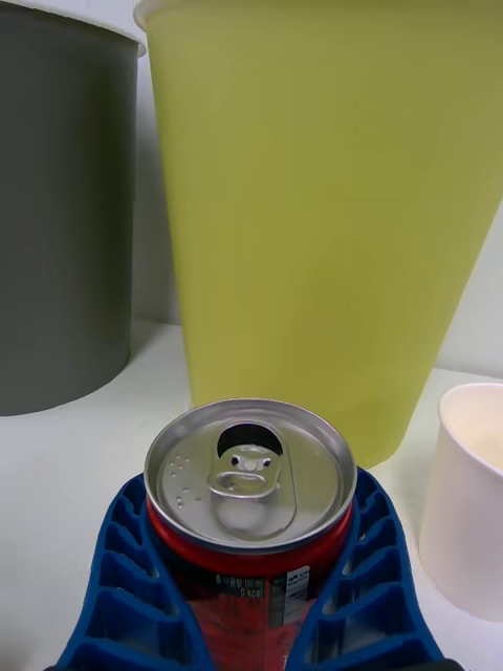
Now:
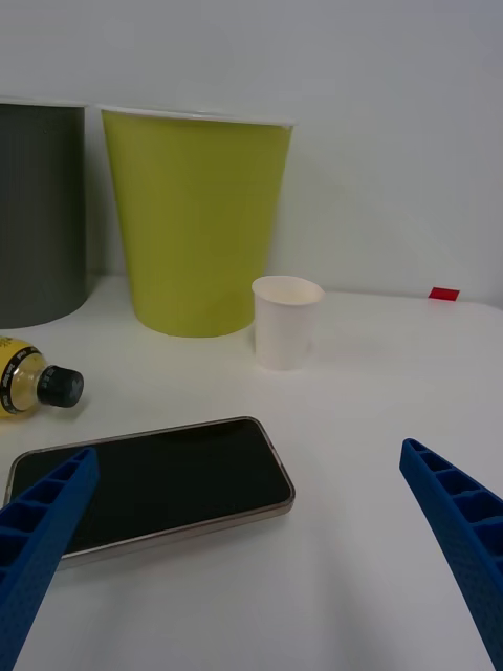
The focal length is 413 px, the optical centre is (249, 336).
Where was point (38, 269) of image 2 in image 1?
[28, 322]
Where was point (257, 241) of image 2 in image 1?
[442, 302]
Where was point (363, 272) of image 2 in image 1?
out of view
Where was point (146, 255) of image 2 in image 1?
[210, 314]
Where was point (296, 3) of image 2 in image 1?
out of view
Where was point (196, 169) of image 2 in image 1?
[337, 125]
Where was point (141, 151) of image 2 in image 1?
[211, 86]
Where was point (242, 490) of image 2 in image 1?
out of view
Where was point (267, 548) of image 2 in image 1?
out of view
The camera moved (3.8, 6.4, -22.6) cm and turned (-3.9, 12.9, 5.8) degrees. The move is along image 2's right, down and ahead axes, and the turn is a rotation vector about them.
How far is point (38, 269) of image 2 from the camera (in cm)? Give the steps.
In image 1: (28, 322)
Lens distortion: small
With the camera's turn undone = (28, 322) rotated by (3.9, -12.9, -5.8) degrees = (-113, 321)
Parallax in x = -113 - 38 = -151 px
Pixels from centre = -113 - 249 = -362 px
Depth = (focal length · move right - pixels from centre · move ahead) / parallax = (413 · 3.8 - (-362) · (-22.6)) / (-151) = (1569.4 - 8181.2) / (-151) = -6611.8 / (-151) = 43.8 cm
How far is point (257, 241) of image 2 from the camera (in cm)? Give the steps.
In image 1: (442, 302)
Lens distortion: small
With the camera's turn undone = (442, 302) rotated by (3.9, -12.9, -5.8) degrees = (334, 263)
Parallax in x = 334 - 257 = 77 px
Pixels from centre = 334 - 249 = 85 px
Depth = (focal length · move right - pixels from centre · move ahead) / parallax = (413 · 3.8 - 85 · (-22.6)) / 77 = (1569.4 - (-1921)) / 77 = 3490.4 / 77 = 45.3 cm
